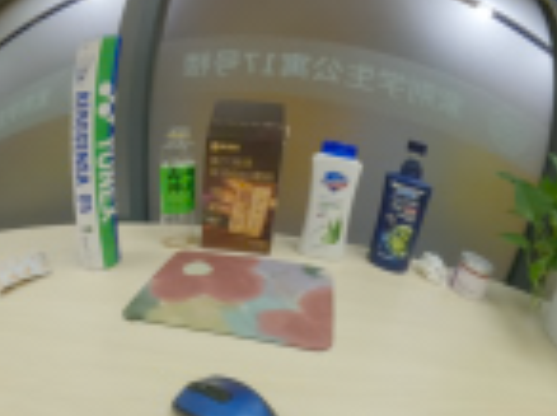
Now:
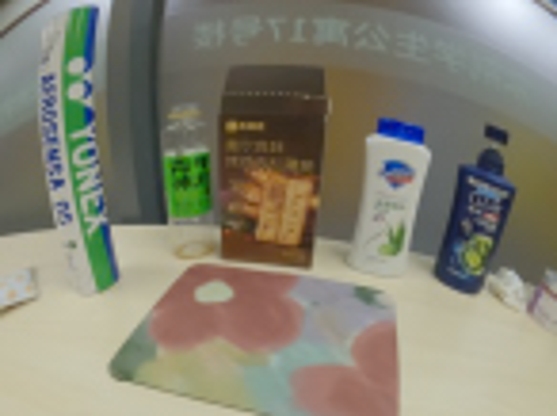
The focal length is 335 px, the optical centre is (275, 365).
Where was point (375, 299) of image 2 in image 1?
[318, 273]
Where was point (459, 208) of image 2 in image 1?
[385, 205]
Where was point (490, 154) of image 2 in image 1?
[410, 163]
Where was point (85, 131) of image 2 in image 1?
[107, 142]
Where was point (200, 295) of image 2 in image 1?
[187, 270]
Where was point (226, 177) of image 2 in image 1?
[209, 184]
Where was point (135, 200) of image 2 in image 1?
[127, 201]
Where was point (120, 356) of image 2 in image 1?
[131, 306]
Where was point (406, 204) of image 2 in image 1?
[342, 204]
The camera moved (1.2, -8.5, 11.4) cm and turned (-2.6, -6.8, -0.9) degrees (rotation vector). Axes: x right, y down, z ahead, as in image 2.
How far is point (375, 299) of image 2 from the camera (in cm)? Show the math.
Same point in image 1: (318, 273)
Lens distortion: small
Without the rotation = (318, 273) rotated by (2.6, 6.8, 0.9) degrees = (362, 255)
Disparity in y = 255 - 299 = -44 px
Pixels from centre = 255 - 365 = -110 px
Depth = (focal length · move down - pixels from centre · move ahead) / disparity = (335 · (-8.5) - (-110) · 11.4) / (-44) = (-2847.5 - (-1254)) / (-44) = -1593.5 / (-44) = 36.2 cm
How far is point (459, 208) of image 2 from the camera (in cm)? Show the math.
Same point in image 1: (385, 205)
Lens distortion: too large to triangulate
Estimated depth ≈ 33.4 cm
